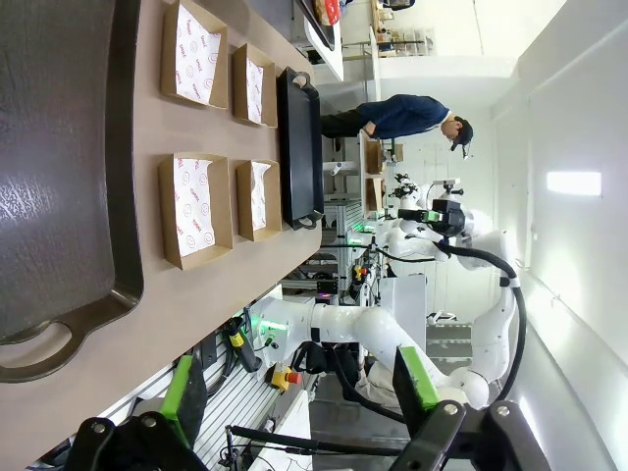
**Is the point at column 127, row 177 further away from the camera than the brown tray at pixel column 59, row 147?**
Yep

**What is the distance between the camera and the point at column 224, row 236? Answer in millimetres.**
~539 mm

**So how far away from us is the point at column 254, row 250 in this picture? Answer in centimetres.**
~70 cm

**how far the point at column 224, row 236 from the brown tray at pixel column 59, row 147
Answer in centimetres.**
~30 cm

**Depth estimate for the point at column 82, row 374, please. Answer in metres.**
~0.29 m

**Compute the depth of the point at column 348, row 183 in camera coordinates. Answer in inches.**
~114 in

